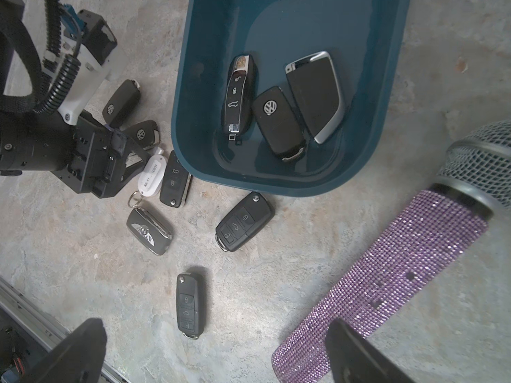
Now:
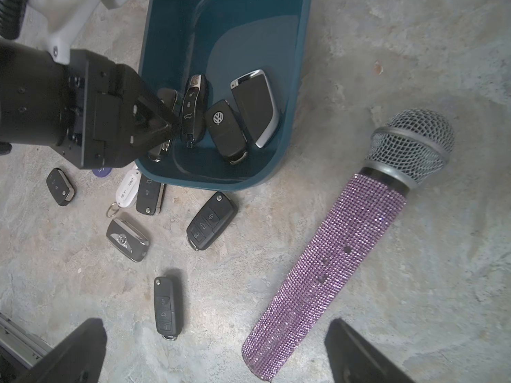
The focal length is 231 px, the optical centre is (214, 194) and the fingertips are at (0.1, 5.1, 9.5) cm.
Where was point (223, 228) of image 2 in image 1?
[257, 231]
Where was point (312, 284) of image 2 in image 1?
[362, 307]
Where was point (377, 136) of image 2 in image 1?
[462, 150]
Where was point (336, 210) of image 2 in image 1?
[399, 229]
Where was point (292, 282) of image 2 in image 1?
[337, 301]
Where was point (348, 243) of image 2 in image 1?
[412, 269]
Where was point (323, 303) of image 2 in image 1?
[372, 328]
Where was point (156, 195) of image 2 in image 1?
[182, 186]
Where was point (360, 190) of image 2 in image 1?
[429, 209]
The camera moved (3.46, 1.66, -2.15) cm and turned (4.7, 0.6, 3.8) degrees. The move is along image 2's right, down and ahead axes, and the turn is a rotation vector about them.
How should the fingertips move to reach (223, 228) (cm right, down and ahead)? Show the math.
Same point in image 1: (257, 231)
Lens distortion: small
Without the rotation = (257, 231) rotated by (-4.7, -0.6, -3.8) degrees = (258, 248)
Shift in x = 258 − 223 = 35 px
Pixels from centre = 258 − 214 = 44 px
Depth = (focal length × move right − pixels from centre × move ahead) / shift = (231 × 3.46 − 44 × (-2.15)) / 35 = (799.26 − (-94.6)) / 35 = 893.86 / 35 = 25.5 cm
Right of the camera ≈ 1.0 cm
Down from the camera ≈ 3.5 cm
Offset = (right, down, depth) − fingertips = (1.0, 3.5, 25.5) − (0.1, 5.1, 9.5) = (0.9, -1.6, 16.0) cm
Would the fingertips close on that exact spot? no
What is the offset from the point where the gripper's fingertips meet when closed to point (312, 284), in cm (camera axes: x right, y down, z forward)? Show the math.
Same point in image 1: (362, 307)
Lens distortion: small
Without the rotation = (362, 307) rotated by (-4.7, -0.6, -3.8) degrees = (373, 320)
Shift in x = 373 − 312 = 61 px
Pixels from centre = 373 − 214 = 159 px
Depth = (focal length × move right − pixels from centre × move ahead) / shift = (231 × 3.46 − 159 × (-2.15)) / 61 = (799.26 − (-341.85)) / 61 = 1141.11 / 61 = 18.7 cm
Right of the camera ≈ 8.0 cm
Down from the camera ≈ 6.8 cm
Offset = (right, down, depth) − fingertips = (8.0, 6.8, 18.7) − (0.1, 5.1, 9.5) = (7.9, 1.7, 9.2) cm
Would the fingertips close on that exact spot? no
